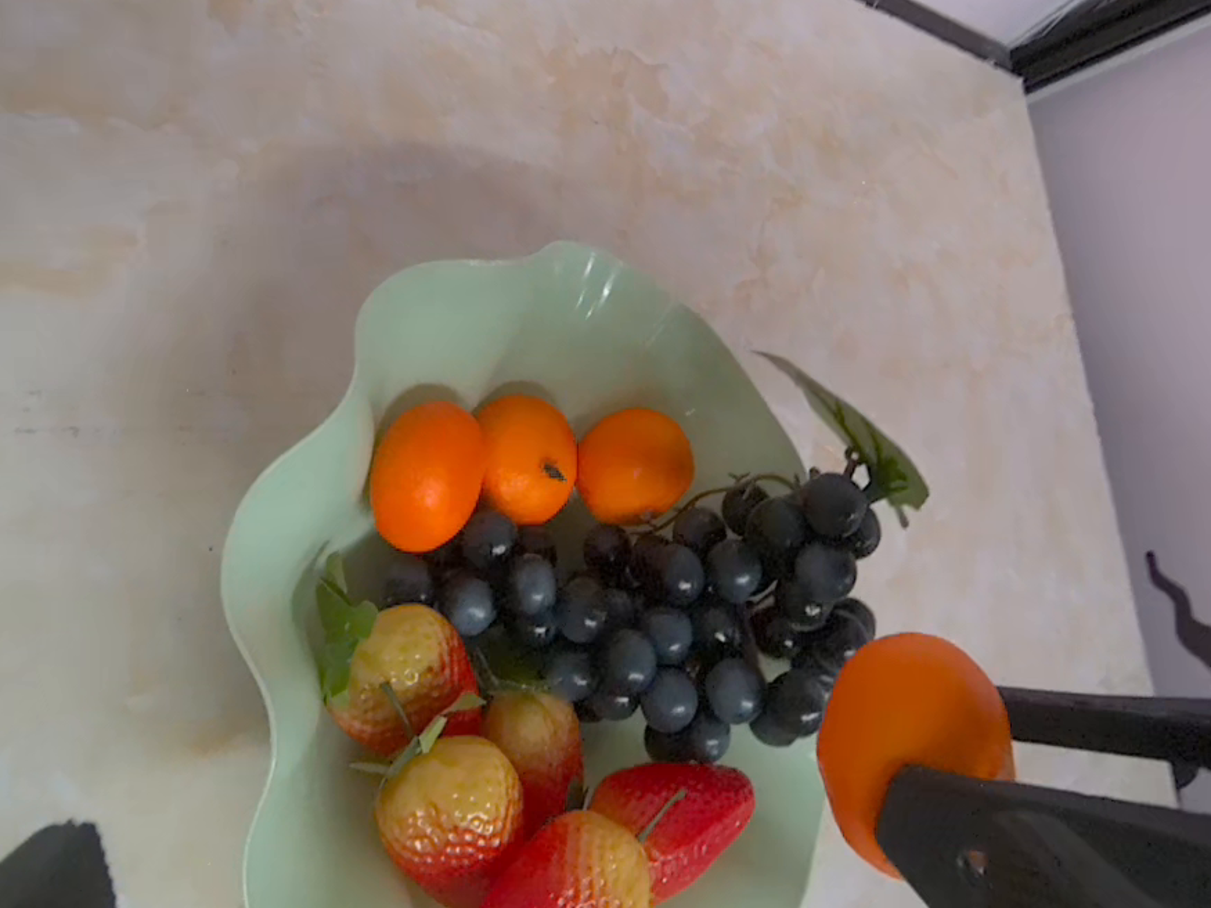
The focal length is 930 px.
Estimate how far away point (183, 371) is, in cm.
28.0
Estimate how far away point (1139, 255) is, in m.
0.72
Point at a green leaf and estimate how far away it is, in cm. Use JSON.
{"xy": [897, 485], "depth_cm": 30.2}
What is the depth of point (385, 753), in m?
0.27
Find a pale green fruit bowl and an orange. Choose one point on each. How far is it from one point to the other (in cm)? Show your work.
Pale green fruit bowl: pixel (565, 324), depth ~ 31.5 cm
Orange: pixel (915, 710), depth ~ 18.3 cm
Offset across the image ~ 9.9 cm
Depth offset = 31.5 - 18.3 = 13.2 cm
Distance = sqrt(offset across the image**2 + depth offset**2) = sqrt(9.9**2 + 13.2**2) = 16.5 cm
